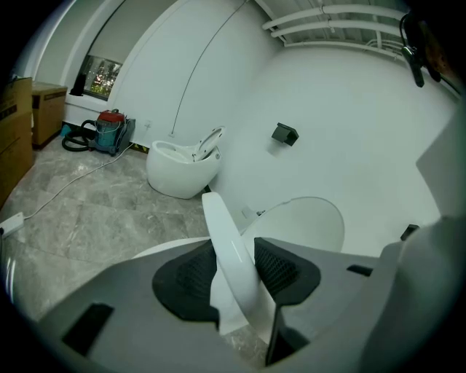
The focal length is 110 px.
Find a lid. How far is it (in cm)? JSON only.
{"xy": [199, 154], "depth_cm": 95.9}
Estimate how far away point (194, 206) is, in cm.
111.0
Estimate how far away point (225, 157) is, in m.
1.33
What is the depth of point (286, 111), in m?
0.86
